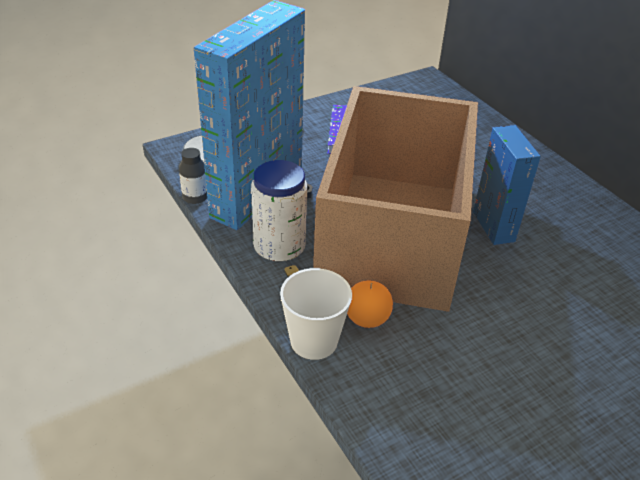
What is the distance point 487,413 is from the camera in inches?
34.12

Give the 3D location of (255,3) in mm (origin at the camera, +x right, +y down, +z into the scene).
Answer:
(-328, -1204, 3533)

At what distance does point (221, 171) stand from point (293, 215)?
13.7 cm

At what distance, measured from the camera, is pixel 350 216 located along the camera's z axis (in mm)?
915

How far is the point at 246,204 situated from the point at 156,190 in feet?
4.39

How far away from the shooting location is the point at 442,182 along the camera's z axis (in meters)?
1.20

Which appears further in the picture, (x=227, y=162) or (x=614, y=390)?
(x=227, y=162)

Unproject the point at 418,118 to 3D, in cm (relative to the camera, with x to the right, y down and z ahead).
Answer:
(16.0, -19.7, 112.7)

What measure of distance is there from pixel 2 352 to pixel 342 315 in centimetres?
130.5

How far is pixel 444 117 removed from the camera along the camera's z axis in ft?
3.66

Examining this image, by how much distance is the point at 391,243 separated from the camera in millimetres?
931

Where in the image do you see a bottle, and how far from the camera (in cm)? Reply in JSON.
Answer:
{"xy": [192, 176], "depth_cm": 111.8}

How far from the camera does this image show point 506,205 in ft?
3.45

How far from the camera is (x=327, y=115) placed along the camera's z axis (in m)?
1.38

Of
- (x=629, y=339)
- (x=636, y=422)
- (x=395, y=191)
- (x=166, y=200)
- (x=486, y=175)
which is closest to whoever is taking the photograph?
(x=636, y=422)

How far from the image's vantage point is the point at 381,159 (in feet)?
3.92

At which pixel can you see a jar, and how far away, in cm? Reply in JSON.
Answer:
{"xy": [279, 210], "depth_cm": 98.5}

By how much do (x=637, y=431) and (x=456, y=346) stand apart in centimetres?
24.2

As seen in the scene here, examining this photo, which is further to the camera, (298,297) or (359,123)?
(359,123)
